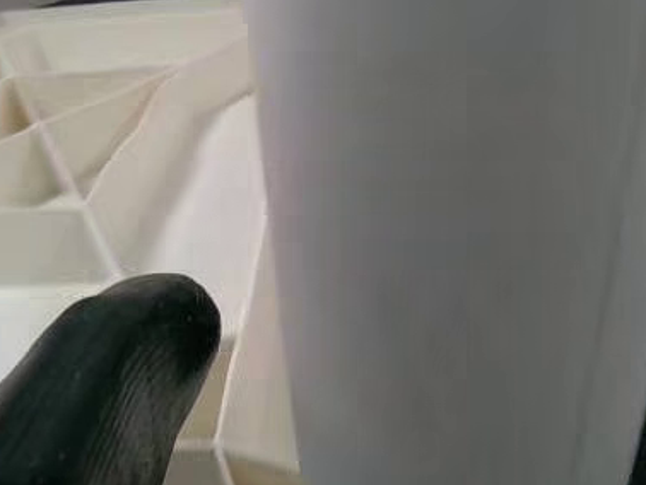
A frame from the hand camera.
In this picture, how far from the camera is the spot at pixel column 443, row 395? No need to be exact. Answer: 58 mm
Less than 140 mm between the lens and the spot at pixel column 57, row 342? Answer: yes
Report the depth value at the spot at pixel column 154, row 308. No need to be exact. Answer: 81 mm
